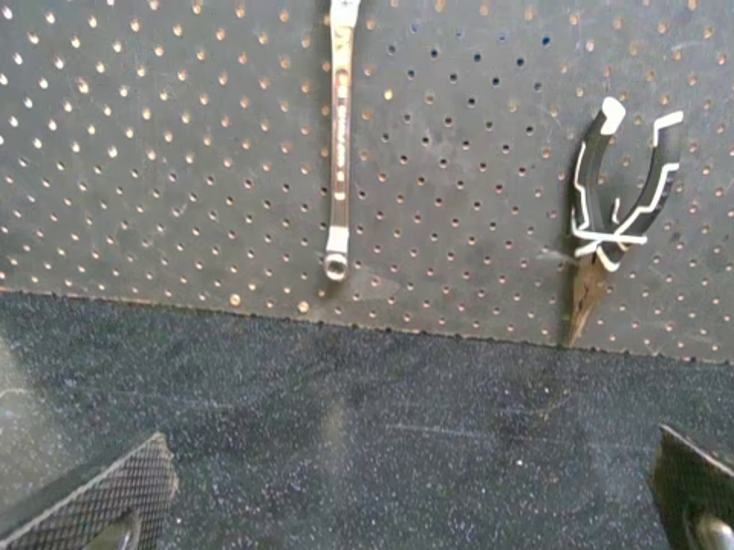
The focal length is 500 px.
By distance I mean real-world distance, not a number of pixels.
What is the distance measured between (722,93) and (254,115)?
289 mm

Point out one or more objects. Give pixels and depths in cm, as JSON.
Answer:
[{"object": "pegboard", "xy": [150, 153], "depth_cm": 34.6}]

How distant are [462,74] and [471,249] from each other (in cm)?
11.6

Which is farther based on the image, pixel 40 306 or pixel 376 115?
pixel 40 306

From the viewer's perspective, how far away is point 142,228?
0.370 m

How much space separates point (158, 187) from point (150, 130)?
0.039 meters

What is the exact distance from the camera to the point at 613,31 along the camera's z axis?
27.7cm

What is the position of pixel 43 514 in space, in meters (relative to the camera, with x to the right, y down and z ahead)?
(-0.045, 0.034, 0.072)

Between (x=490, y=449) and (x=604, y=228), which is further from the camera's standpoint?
(x=604, y=228)

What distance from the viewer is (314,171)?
13.21 inches

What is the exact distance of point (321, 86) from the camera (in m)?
0.311

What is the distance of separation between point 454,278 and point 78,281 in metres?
0.290

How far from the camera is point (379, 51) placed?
29.9 cm

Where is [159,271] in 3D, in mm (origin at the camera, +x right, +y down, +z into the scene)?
(-156, -3, 385)

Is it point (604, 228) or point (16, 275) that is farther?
point (16, 275)

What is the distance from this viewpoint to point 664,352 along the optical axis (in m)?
0.360

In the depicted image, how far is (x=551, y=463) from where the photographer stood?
10.93 inches

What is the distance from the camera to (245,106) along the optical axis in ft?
1.064
